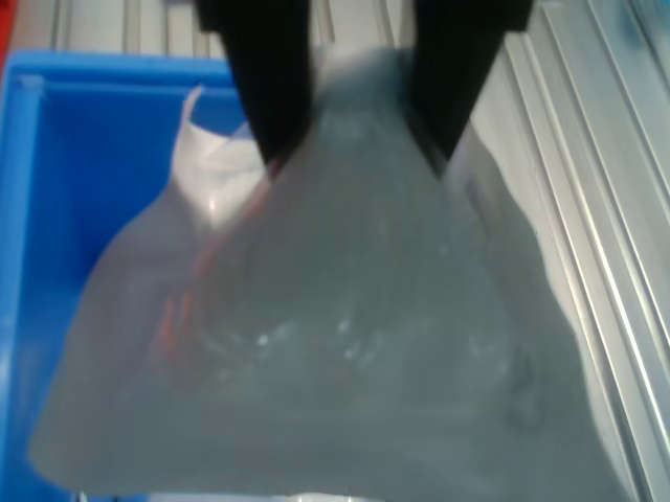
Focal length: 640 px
The additional distance from the camera to point (529, 172), beyond point (131, 115), is 165 mm.
The additional distance from the camera to point (526, 84), beyond point (640, 474), is 112 mm.
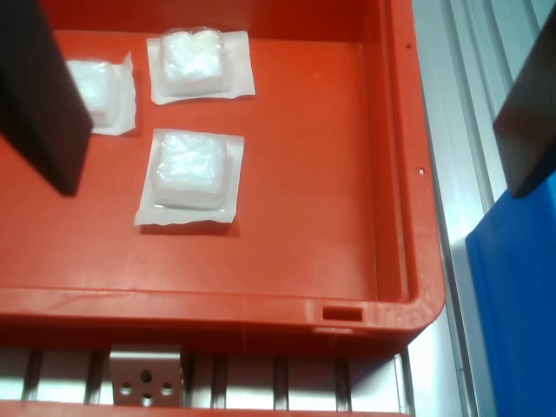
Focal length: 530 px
The additional distance from the camera to point (108, 88), beyond point (549, 400), is 139 mm.
